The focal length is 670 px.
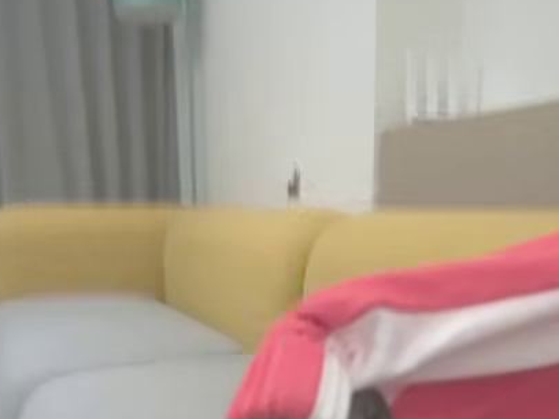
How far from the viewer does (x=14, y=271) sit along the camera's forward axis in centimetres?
251.0

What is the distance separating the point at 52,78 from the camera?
3434mm

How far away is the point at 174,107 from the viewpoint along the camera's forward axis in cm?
368.6

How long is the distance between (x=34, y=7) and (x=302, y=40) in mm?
1698

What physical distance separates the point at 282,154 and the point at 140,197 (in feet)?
4.511

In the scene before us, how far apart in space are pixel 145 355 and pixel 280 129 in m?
1.167

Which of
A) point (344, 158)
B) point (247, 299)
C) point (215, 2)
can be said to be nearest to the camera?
point (247, 299)

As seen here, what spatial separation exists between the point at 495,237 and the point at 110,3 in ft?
9.766

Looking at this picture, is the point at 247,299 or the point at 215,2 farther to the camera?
the point at 215,2

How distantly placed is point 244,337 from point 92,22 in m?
2.255

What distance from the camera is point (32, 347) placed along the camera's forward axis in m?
1.616

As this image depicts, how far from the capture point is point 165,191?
3647 mm

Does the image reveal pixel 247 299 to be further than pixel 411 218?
Yes

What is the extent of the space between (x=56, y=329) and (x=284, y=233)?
0.658 metres

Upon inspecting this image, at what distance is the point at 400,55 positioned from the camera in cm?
187.3

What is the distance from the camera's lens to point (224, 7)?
298.7cm

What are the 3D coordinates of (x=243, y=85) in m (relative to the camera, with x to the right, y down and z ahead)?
(-0.136, -0.467, 2.781)

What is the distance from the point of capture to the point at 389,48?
186.2cm

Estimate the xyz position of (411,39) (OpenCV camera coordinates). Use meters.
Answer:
(0.352, -0.442, 1.879)

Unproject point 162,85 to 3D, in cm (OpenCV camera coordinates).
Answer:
(-58.8, -61.0, 366.6)

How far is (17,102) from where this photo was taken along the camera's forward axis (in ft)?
11.023

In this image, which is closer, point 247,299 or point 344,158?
point 247,299

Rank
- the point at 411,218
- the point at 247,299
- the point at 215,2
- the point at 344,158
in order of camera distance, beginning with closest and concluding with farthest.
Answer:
the point at 411,218
the point at 247,299
the point at 344,158
the point at 215,2
